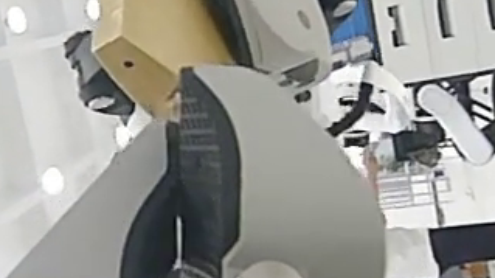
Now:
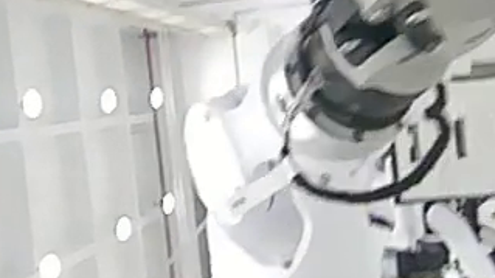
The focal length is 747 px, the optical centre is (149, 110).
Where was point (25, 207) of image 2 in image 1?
[22, 124]
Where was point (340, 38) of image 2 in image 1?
moved
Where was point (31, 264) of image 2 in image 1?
[34, 179]
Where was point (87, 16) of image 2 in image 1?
out of view
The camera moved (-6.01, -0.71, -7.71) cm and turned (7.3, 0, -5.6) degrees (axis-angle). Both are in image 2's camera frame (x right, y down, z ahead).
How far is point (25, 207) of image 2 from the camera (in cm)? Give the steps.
In image 1: (22, 124)
Lens distortion: small
Without the rotation = (22, 124) rotated by (-7.3, 0, 5.6) degrees = (15, 207)
Shift in x = 15 − 25 = -10 px
Pixels from centre = 15 − 149 = -134 px
Depth = (focal length × move right − pixels from centre × move ahead) ÷ shift = (747 × (-6.01) − (-134) × (-7.71)) ÷ (-10) = (-4489.47 − 1033.14) ÷ (-10) = -5522.61 ÷ (-10) = 552.3 cm
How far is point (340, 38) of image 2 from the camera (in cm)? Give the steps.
In image 1: it moved, so can't triangulate
Depth ≈ 30.8 cm
